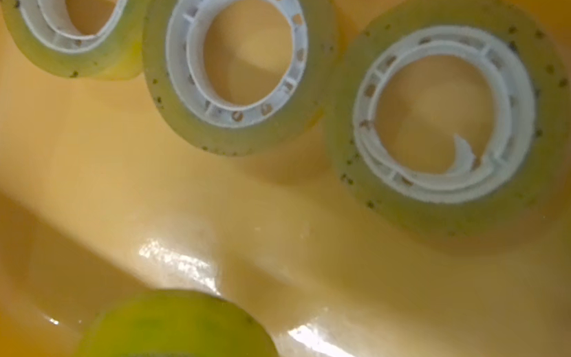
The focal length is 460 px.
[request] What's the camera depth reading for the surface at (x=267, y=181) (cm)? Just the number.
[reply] 13
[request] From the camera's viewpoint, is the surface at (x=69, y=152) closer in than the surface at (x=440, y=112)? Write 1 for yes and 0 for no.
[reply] 0
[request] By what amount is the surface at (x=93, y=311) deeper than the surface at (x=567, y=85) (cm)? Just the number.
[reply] 5
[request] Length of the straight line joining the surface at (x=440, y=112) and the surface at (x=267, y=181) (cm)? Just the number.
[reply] 5
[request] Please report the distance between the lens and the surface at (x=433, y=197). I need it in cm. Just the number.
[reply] 11
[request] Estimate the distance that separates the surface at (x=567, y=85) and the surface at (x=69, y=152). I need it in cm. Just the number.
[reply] 13
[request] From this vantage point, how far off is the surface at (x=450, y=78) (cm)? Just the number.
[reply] 12
